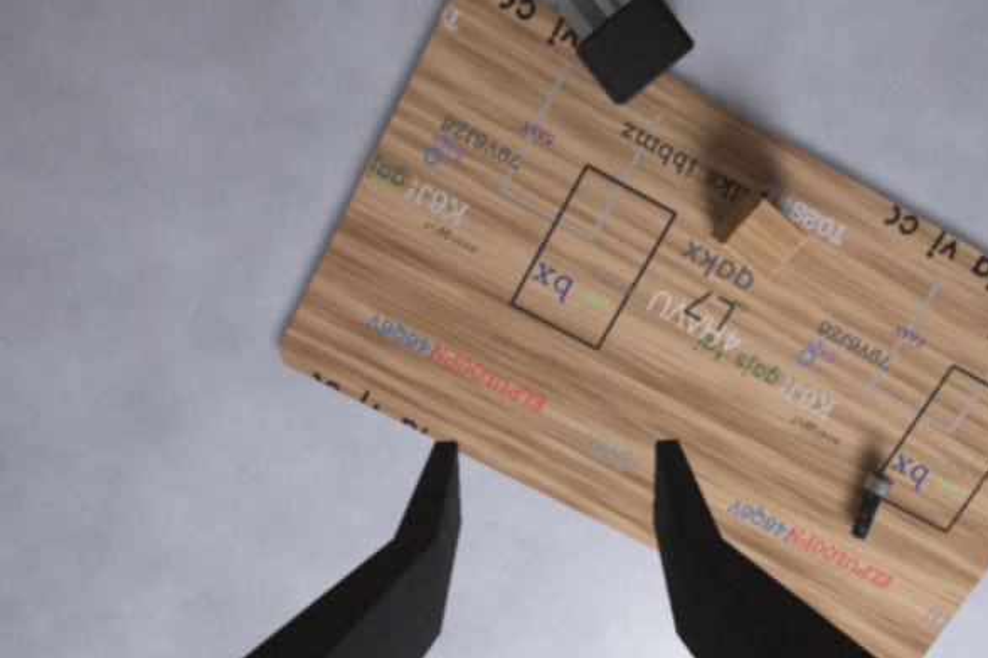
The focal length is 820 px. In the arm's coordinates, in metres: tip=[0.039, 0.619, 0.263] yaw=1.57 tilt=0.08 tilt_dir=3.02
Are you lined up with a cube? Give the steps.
Cube: pixel (759, 234)
Where the gripper would land: (550, 250)
Error right in the picture ≈ 0.090 m
Error up in the picture ≈ 0.010 m
Picture right, in the arm's axes = (cos(yaw), sin(yaw)) = (cos(1.57), sin(1.57)) = (0.001, 1.000)
Picture up, in the arm's axes = (-sin(yaw), cos(yaw)) = (-1.000, 0.001)
Move = error right × picture right + error up × picture up = 0.090 × (0.001, 1.000) + 0.010 × (-1.000, 0.001) = (-0.010, 0.090) m
Goal = tip + move = (0.039, 0.619) + (-0.010, 0.090) = (0.029, 0.709) m
Length of the move = √((-0.010)² + 0.090²) = 0.091 m
Lined up (within 0.02 m)? 0.091 ≥ 0.02, so no
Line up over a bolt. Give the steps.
Bolt: pixel (871, 502)
Where the gripper would land: (550, 250)
Error right in the picture ≈ 0.153 m
Error up in the picture ≈ -0.124 m
Picture right, in the arm's axes = (cos(yaw), sin(yaw)) = (cos(1.57), sin(1.57)) = (0.001, 1.000)
Picture up, in the arm's axes = (-sin(yaw), cos(yaw)) = (-1.000, 0.001)
Move = error right × picture right + error up × picture up = 0.153 × (0.001, 1.000) + (-0.124) × (-1.000, 0.001) = (0.124, 0.153) m
Goal = tip + move = (0.039, 0.619) + (0.124, 0.153) = (0.163, 0.772) m
Length of the move = √(0.124² + 0.153²) = 0.197 m
Lined up to begin with (within 0.02 m)? 0.197 ≥ 0.02, so no
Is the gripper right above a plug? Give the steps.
Plug: pixel (626, 37)
Where the gripper would land: (550, 250)
Error right in the picture ≈ 0.032 m
Error up in the picture ≈ 0.091 m
Picture right, in the arm's axes = (cos(yaw), sin(yaw)) = (cos(1.57), sin(1.57)) = (0.001, 1.000)
Picture up, in the arm's axes = (-sin(yaw), cos(yaw)) = (-1.000, 0.001)
Move = error right × picture right + error up × picture up = 0.032 × (0.001, 1.000) + 0.091 × (-1.000, 0.001) = (-0.091, 0.032) m
Goal = tip + move = (0.039, 0.619) + (-0.091, 0.032) = (-0.052, 0.651) m
Length of the move = √((-0.091)² + 0.032²) = 0.096 m
Lined up (within 0.02 m)? 0.096 ≥ 0.02, so no
